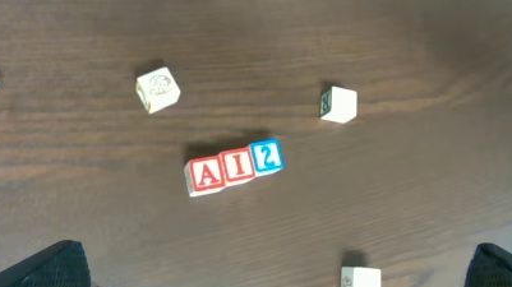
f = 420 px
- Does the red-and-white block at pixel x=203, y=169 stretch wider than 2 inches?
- Nope
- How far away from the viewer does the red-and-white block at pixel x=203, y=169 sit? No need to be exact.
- 15 inches
